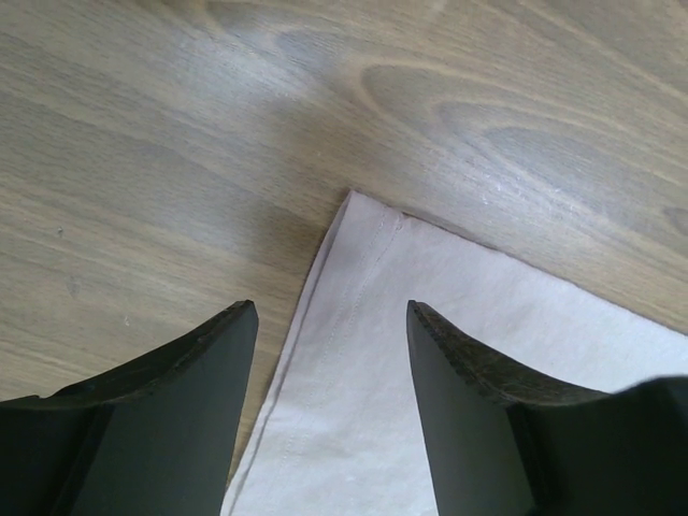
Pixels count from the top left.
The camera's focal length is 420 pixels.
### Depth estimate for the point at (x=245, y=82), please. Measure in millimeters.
164 millimeters

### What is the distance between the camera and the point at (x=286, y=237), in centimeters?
18 centimeters

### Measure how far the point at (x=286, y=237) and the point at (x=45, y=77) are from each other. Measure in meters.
0.11 meters

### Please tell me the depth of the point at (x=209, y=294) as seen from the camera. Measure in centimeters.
19 centimeters

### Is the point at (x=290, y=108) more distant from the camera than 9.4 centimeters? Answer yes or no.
yes

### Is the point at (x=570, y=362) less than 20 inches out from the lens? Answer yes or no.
yes

